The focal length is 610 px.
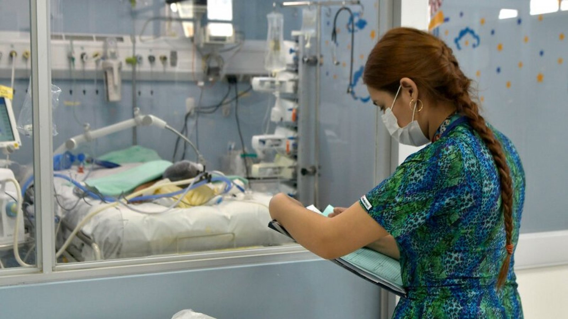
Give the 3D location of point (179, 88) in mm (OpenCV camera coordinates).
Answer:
(-592, -400, 3432)

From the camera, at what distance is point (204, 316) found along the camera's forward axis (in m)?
1.83

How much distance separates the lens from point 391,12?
2.24 m

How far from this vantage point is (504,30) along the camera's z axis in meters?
2.63

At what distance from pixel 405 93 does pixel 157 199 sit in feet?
4.28

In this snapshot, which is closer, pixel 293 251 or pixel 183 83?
pixel 293 251

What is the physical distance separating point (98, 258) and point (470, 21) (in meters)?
1.75

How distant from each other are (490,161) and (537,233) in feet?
5.18

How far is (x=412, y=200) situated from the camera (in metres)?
1.30

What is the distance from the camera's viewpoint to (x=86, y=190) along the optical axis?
2295 mm

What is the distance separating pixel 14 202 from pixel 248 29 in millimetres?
1760

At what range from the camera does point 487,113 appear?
8.54 feet

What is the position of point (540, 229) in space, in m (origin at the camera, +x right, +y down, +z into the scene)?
(1.15, 0.32, 2.73)

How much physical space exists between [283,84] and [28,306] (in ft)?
5.98

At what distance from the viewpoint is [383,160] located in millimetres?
2297

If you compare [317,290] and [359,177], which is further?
[359,177]

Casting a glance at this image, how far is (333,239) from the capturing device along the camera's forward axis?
1.36 m

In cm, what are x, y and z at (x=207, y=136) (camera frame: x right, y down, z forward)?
(-42, -12, 334)

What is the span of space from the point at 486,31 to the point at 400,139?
133 cm

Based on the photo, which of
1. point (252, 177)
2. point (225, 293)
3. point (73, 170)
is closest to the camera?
point (225, 293)

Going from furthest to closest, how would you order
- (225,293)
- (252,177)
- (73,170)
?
(252,177) → (73,170) → (225,293)

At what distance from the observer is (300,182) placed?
3113 millimetres

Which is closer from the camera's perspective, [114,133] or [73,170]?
[73,170]
